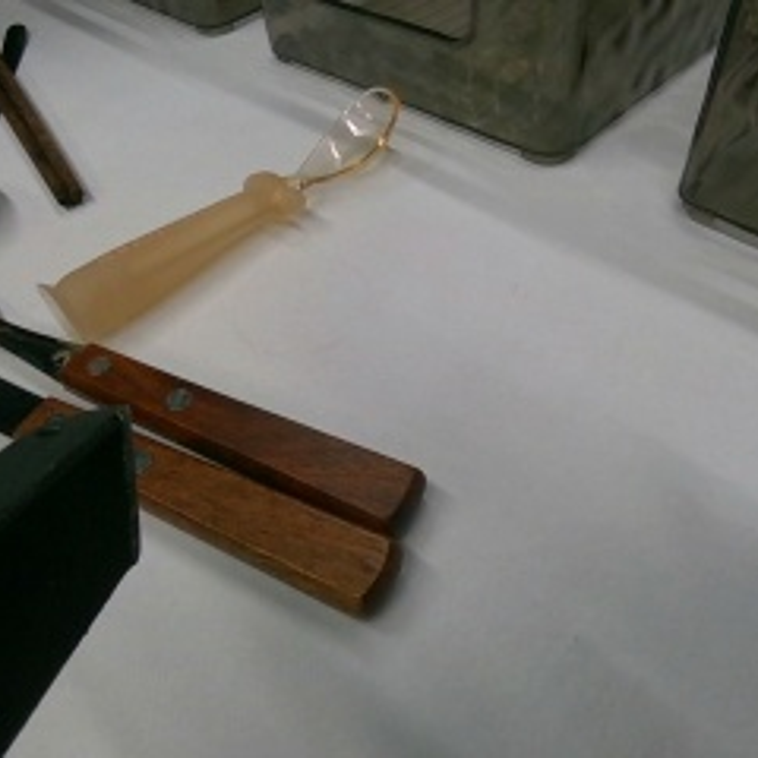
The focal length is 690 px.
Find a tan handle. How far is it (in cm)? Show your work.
Location: (320, 554)
Endpoints: (242, 557), (270, 490)
Size in pixels = √((270 − 242)² + (557 − 490)²) = 73 px
Physical size ≈ 1.4 cm
Depth = focal length × physical size / size in pixels = 690 × 1.4 / 73 = 13.2 cm
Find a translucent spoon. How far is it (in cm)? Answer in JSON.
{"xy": [112, 292], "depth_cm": 18.8}
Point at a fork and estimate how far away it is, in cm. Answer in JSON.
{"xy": [345, 478], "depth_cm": 14.3}
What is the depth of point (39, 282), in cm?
21.0
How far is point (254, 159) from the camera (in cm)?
24.2
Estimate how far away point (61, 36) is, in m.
0.331
